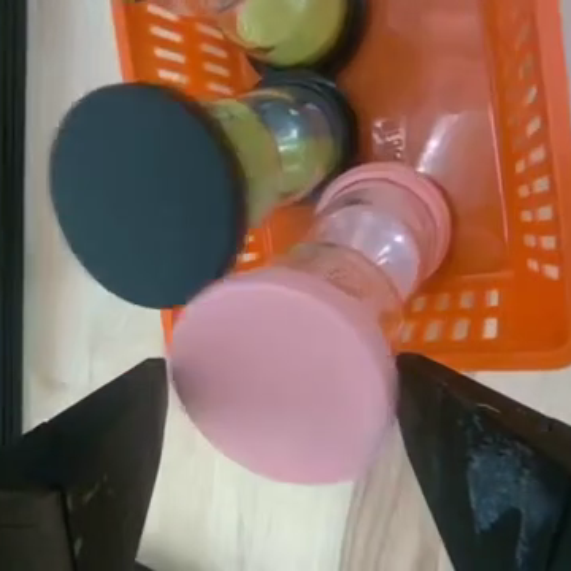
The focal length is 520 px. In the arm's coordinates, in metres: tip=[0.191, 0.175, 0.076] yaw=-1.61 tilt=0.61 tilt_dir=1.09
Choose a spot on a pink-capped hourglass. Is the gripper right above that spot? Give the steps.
Pink-capped hourglass: at (324, 302)
Where the gripper would land: (287, 380)
Offset right in the picture: about 0.013 m
Offset up in the picture: about 0.019 m
Picture right, in the arm's axes = (cos(yaw), sin(yaw)) = (cos(-1.61), sin(-1.61)) = (-0.039, -0.999)
Picture up, in the arm's axes = (-sin(yaw), cos(yaw)) = (0.999, -0.039)
Move = offset right * picture right + offset up * picture up = 0.013 * (-0.039, -0.999) + 0.019 * (0.999, -0.039) = (0.018, -0.014) m
New position = tip + move = (0.191, 0.175) + (0.018, -0.014) = (0.209, 0.161) m
Length of the move = sqrt(0.018^2 + (-0.014)^2) = 0.023 m
Lined up (within 0.02 m)? 0.023 >= 0.02, so no
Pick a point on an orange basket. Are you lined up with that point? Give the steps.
Orange basket: at (522, 238)
Where the gripper would land: (287, 380)
Offset right in the picture: about 0.038 m
Offset up in the picture: about 0.030 m
Picture right, in the arm's axes = (cos(yaw), sin(yaw)) = (cos(-1.61), sin(-1.61)) = (-0.039, -0.999)
Picture up, in the arm's axes = (-sin(yaw), cos(yaw)) = (0.999, -0.039)
Move = offset right * picture right + offset up * picture up = 0.038 * (-0.039, -0.999) + 0.030 * (0.999, -0.039) = (0.028, -0.039) m
New position = tip + move = (0.191, 0.175) + (0.028, -0.039) = (0.219, 0.136) m
Length of the move = sqrt(0.028^2 + (-0.039)^2) = 0.048 m
Lined up (within 0.02 m)? 0.048 >= 0.02, so no
